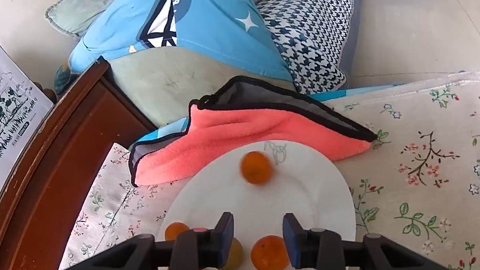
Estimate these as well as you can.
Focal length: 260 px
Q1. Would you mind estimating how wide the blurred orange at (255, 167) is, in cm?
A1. 3.5 cm

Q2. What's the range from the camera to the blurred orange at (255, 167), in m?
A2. 0.247 m

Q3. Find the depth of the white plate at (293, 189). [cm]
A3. 22.8 cm

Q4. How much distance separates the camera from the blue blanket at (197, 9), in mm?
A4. 263 mm

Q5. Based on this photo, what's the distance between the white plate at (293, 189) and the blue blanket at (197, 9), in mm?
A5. 231 mm

